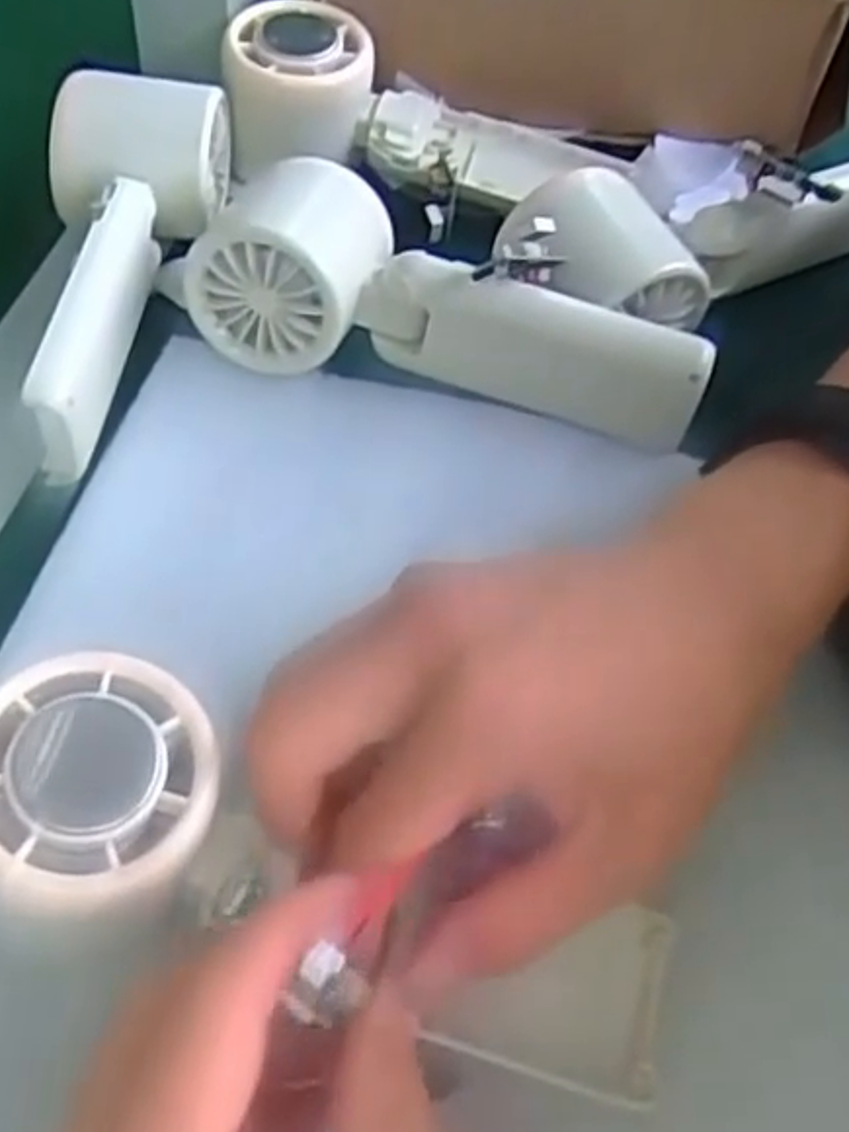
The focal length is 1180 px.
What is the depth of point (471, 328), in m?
0.36
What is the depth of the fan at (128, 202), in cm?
38.8
